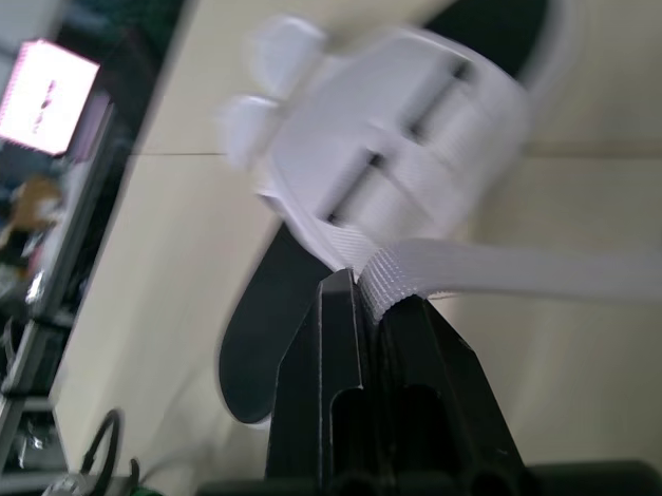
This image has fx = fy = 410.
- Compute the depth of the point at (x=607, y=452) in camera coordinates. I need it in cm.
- 11.4 cm, roughly.
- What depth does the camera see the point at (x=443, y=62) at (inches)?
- That's 6.2 in.
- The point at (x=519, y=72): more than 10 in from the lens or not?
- no
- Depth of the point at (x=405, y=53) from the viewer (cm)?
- Estimated at 16.8 cm.
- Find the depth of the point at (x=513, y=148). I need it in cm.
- The depth is 16.1 cm.
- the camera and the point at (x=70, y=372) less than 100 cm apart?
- yes
